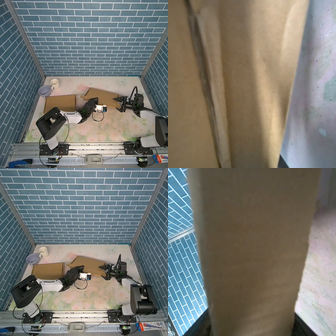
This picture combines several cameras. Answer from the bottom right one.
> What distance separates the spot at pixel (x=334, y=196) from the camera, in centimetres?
Close to 10.5 cm.
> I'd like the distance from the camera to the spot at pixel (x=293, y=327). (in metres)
About 0.069 m from the camera.
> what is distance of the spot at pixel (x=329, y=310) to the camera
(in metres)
About 0.187 m.
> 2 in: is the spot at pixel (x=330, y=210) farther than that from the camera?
yep
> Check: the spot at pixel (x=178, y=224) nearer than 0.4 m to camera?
nope
